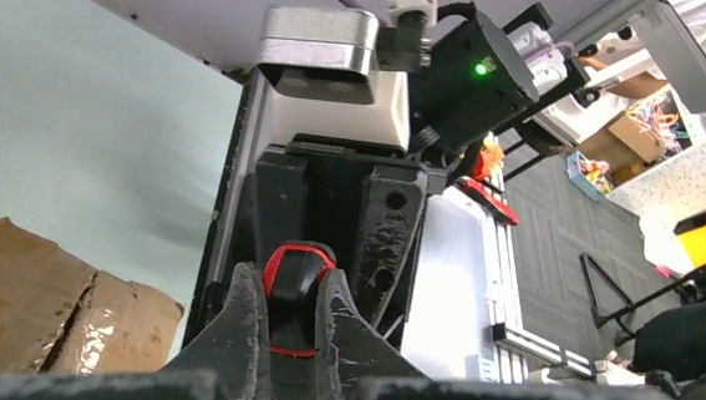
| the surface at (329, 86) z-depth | 204 millimeters |
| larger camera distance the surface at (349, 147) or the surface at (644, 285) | The surface at (644, 285) |
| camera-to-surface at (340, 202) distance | 229 millimeters |
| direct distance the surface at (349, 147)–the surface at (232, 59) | 659 millimeters |
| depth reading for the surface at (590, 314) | 2888 millimeters |
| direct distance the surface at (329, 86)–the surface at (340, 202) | 51 millimeters |
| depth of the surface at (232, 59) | 831 millimeters |
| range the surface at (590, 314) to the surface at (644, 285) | 855 millimeters |
